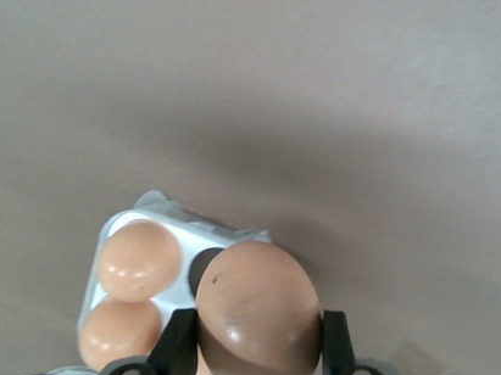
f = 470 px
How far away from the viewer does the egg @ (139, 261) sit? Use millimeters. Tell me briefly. The distance from the camera to the egg @ (139, 261) is 246 millimeters.
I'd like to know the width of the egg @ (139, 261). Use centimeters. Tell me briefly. The egg @ (139, 261) measures 4.4 centimeters across.
